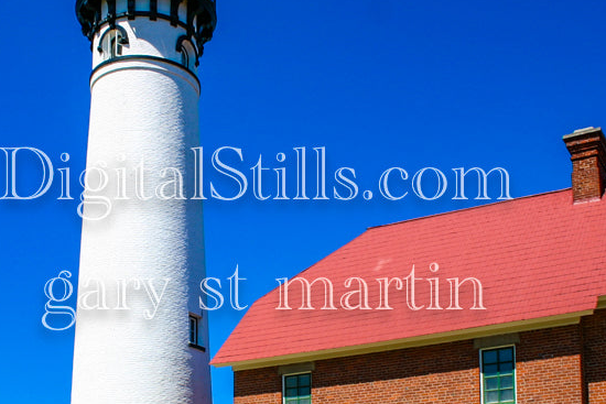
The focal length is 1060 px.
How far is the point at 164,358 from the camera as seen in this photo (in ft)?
98.6

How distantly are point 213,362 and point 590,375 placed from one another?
942cm

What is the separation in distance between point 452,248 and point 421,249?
0.93m

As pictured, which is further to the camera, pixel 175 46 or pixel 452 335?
pixel 175 46

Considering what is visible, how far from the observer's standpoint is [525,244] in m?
26.4

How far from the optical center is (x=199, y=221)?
3247 centimetres

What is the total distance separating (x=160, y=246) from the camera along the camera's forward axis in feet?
101

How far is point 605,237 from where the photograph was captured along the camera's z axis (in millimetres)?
25192

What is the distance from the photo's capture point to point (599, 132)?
2678 centimetres

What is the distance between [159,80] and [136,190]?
3644 mm

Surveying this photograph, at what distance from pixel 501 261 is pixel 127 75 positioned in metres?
13.0

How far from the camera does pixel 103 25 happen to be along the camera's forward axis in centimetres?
3312

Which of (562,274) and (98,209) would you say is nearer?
(562,274)

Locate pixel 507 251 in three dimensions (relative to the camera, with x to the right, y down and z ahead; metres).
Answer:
(5.03, 1.23, 26.54)

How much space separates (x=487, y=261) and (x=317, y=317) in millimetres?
4468

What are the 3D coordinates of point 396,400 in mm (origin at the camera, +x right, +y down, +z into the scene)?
(2195, 4694, 25118)

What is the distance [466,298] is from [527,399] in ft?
9.28

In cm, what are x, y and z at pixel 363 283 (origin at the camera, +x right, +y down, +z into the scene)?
(155, 212, 2760)

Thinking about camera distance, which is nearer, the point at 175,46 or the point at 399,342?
the point at 399,342

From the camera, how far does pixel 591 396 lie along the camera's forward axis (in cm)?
2331

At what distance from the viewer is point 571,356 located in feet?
76.4
